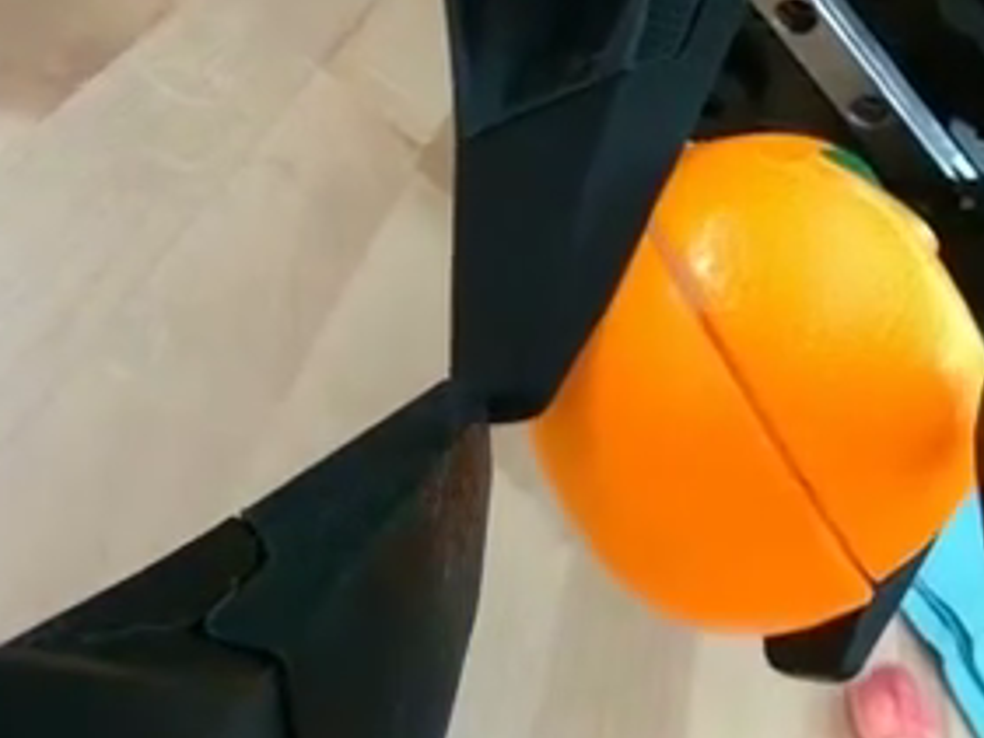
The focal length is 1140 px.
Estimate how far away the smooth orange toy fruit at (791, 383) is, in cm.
12.4
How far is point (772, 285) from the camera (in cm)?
11.5
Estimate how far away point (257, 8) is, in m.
0.396
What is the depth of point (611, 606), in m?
0.326
